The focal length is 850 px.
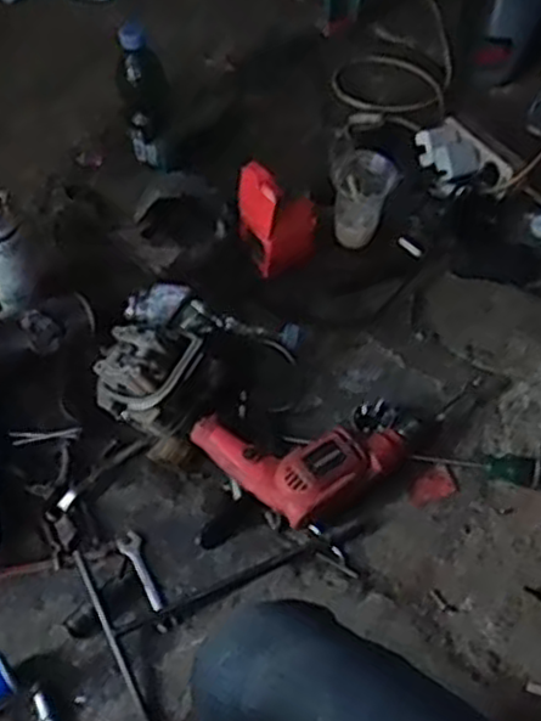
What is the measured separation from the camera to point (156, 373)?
38.55 inches

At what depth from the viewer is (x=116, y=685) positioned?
2.819 feet

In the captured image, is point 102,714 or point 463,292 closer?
point 102,714

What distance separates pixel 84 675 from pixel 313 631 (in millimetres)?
396

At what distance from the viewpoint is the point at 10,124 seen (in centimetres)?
134.0

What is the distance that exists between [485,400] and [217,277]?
1.202ft

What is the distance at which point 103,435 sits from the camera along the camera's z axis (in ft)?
3.389

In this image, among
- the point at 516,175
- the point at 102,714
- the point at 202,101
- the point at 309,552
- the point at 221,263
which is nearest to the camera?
the point at 102,714

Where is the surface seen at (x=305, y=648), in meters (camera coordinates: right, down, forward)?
(0.024, 0.197, 0.564)

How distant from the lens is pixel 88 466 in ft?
3.303

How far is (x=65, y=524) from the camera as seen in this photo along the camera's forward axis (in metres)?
0.960

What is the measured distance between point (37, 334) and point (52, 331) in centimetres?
2.0

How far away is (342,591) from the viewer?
0.908 metres

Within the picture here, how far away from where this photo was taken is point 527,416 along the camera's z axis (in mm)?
1039

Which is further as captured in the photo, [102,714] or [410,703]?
[102,714]

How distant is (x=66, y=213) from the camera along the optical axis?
113.8 cm

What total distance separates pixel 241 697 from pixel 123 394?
1.636ft

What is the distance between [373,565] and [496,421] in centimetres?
24.6

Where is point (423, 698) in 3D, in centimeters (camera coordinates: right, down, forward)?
(10.6, 23.3, 56.4)

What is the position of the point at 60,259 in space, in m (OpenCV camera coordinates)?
(-0.279, -0.132, 1.149)

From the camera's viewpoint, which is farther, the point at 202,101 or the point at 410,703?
the point at 202,101

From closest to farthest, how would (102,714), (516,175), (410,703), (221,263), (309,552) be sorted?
1. (410,703)
2. (102,714)
3. (309,552)
4. (221,263)
5. (516,175)

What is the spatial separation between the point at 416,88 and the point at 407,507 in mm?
772
